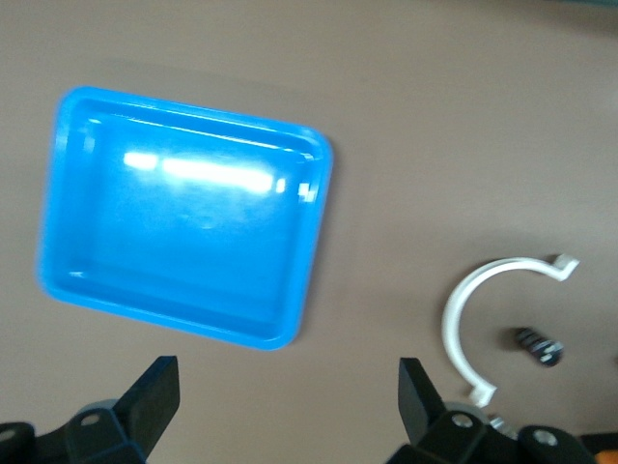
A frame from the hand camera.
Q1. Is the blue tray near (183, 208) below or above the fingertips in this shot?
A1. above

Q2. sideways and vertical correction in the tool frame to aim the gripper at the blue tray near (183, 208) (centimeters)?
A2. 14.9 centimetres left / 7.0 centimetres up

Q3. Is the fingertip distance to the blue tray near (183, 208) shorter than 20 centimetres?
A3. no

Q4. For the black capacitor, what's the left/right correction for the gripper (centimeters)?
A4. 26.1 centimetres right

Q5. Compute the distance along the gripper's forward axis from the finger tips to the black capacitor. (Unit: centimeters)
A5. 22.8 centimetres

